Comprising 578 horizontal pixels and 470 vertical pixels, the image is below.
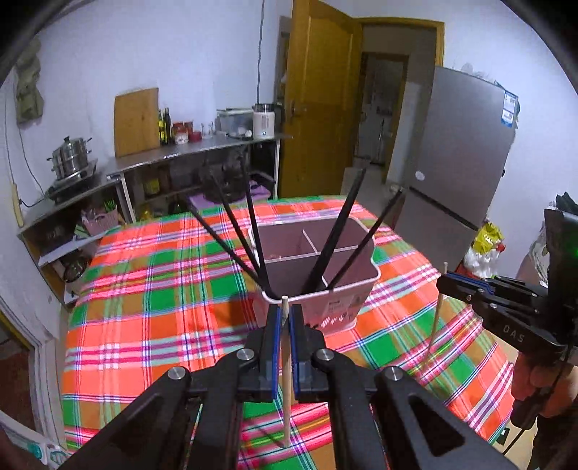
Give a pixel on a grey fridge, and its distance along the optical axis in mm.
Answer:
(458, 152), 785 mm

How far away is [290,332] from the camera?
0.095 meters

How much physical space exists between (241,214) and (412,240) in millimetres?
1110

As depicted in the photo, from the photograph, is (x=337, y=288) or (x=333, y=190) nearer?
(x=337, y=288)

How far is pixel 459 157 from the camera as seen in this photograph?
0.795 meters

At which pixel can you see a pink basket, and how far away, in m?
(343, 307), 0.273 m

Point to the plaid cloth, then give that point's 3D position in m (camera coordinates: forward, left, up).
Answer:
(163, 289), at (0.337, 0.212, -0.062)

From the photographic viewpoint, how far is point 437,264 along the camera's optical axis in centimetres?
110.4

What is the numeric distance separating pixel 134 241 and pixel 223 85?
1.470 m

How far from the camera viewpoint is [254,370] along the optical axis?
0.246 feet

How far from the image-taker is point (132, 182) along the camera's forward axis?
3.768 feet

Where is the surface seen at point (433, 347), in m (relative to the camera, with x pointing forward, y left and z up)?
(0.282, -0.242, -0.156)

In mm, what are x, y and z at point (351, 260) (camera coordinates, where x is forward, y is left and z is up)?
(206, -62, -7)

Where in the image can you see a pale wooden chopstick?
[286,379]

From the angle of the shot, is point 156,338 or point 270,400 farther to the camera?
point 156,338

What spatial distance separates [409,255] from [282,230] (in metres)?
0.341

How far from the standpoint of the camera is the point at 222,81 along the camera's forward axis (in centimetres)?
123.4

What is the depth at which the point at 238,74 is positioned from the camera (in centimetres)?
126.8

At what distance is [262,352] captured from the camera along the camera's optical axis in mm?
81

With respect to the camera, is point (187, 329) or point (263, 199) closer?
point (187, 329)

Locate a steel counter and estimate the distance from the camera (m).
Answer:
(188, 147), 1.136 m

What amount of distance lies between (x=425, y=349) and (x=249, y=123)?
5.189 feet
